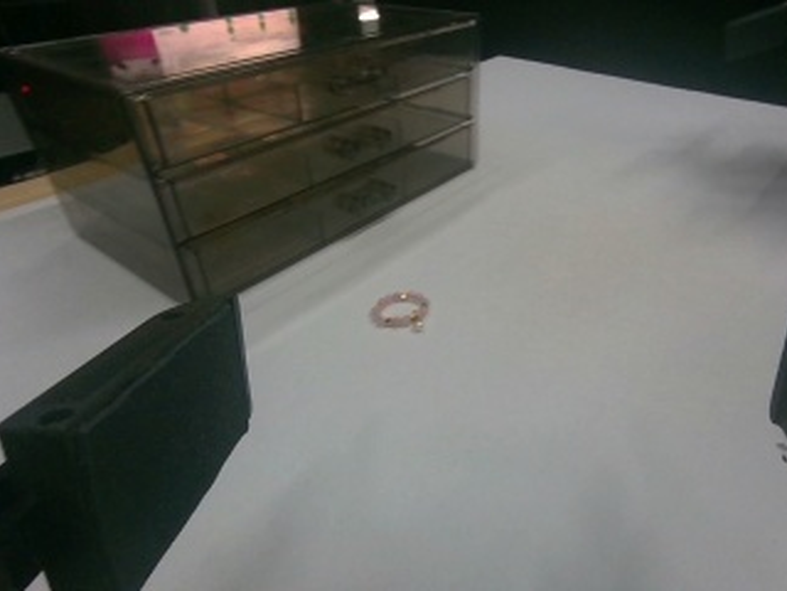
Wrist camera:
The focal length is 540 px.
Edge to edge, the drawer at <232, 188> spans 2.8 centimeters.
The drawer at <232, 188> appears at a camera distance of 25.2 centimeters.
